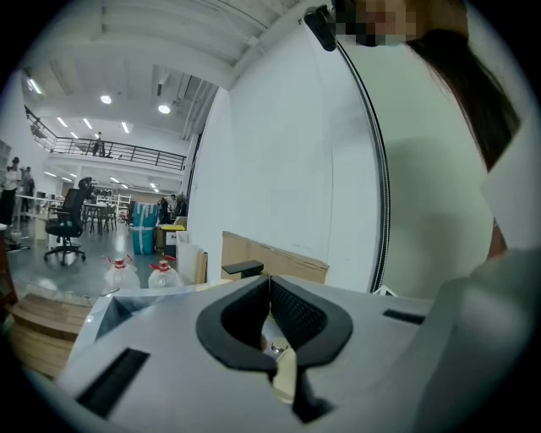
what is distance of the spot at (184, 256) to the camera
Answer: 104.4 cm
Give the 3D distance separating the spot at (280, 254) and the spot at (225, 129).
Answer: 121.8 cm
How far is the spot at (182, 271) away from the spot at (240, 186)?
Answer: 103.7 cm
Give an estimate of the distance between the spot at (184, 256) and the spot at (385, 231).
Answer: 142.0 cm
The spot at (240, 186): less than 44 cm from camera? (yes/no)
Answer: no
